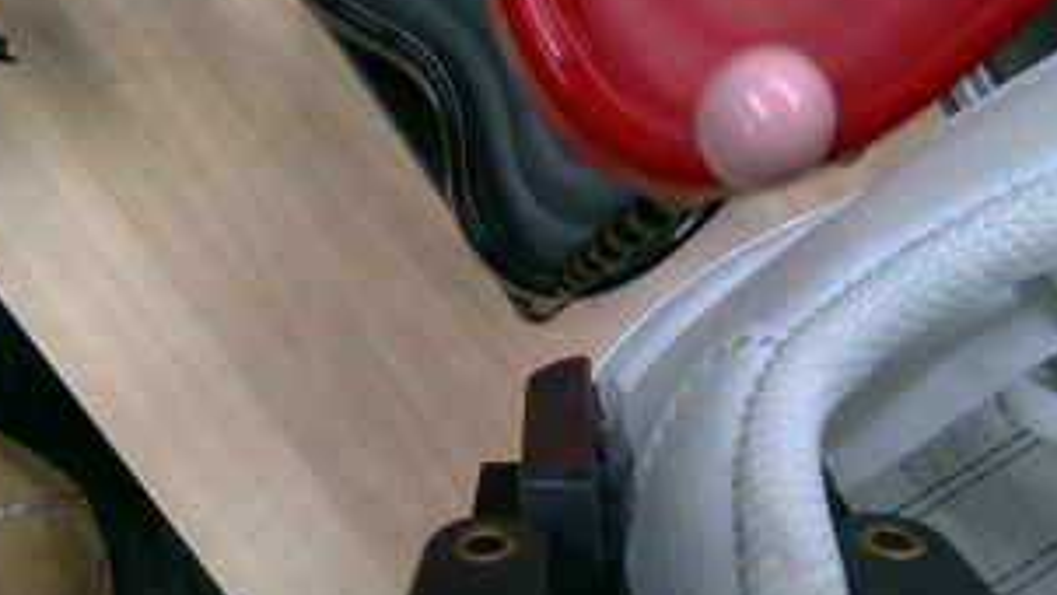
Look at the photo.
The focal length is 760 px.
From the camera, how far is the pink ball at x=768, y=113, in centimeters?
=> 16.8 centimeters
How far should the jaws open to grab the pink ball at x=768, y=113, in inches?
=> 1.2 inches
